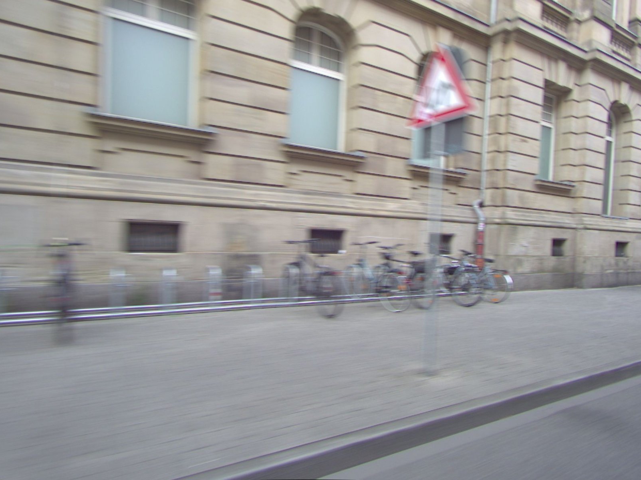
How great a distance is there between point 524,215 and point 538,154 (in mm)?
2809

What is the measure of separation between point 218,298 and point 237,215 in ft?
4.80

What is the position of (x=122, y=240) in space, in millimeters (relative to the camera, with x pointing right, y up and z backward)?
(-3273, -3, -6426)

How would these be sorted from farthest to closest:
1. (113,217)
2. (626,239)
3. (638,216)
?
1. (638,216)
2. (626,239)
3. (113,217)

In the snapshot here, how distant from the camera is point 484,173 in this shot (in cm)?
1070

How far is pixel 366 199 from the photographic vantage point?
8.86 metres

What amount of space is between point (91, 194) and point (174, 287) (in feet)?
6.17

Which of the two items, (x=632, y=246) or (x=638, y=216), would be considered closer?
(x=632, y=246)

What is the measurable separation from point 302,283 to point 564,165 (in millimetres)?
9481

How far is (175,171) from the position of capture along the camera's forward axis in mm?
6785

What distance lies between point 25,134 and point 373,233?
254 inches

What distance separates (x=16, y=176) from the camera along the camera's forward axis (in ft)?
17.9

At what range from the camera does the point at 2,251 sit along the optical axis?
208 inches

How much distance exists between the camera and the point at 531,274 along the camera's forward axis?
35.7ft

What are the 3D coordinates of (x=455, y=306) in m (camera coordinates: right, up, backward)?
(2.51, -1.20, -7.45)

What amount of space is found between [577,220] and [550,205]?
1003 mm

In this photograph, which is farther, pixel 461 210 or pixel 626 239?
pixel 626 239

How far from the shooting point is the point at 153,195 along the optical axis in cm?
638

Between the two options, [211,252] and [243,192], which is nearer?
[211,252]

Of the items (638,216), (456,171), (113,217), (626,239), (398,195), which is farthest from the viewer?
(638,216)

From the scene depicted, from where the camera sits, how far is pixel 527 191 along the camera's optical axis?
1116 centimetres

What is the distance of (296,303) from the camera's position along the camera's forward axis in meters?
7.11

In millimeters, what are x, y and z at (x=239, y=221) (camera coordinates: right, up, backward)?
(-1482, 315, -7112)
